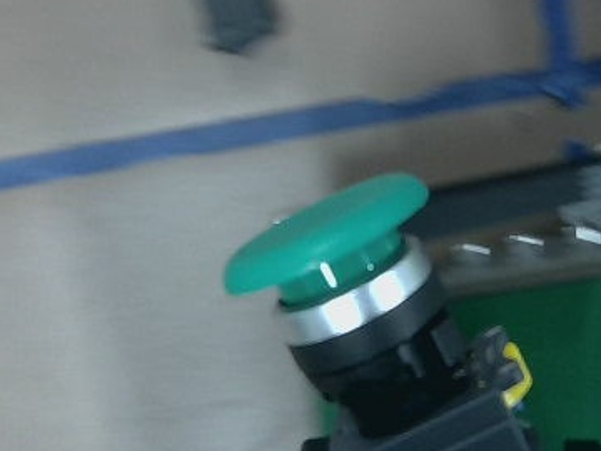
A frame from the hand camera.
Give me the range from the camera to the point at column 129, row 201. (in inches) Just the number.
10.5
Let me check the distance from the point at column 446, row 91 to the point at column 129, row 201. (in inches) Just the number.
4.4
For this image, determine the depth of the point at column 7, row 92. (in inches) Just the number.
10.3
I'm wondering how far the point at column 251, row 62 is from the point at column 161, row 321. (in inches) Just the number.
3.7
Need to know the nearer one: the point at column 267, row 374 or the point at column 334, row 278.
point at column 334, row 278
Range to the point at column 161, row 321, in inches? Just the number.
10.7
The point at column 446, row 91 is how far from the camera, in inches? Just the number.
9.9
